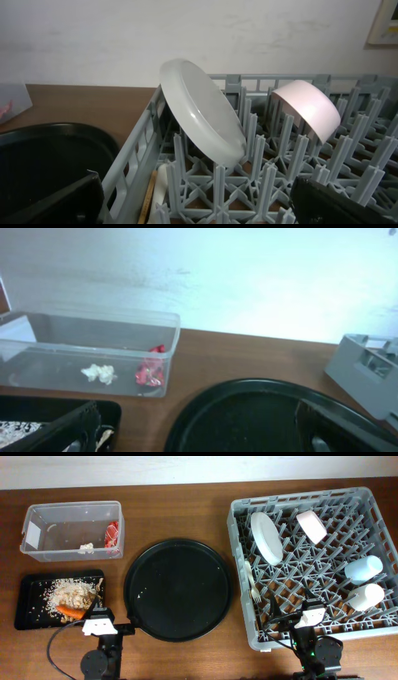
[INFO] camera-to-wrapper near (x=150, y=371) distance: 31.9 cm
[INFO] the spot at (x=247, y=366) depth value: 48.6 cm
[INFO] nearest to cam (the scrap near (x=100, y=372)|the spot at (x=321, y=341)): the scrap near (x=100, y=372)
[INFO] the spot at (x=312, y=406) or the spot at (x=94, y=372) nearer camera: the spot at (x=312, y=406)
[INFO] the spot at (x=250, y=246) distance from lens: 53.7 cm
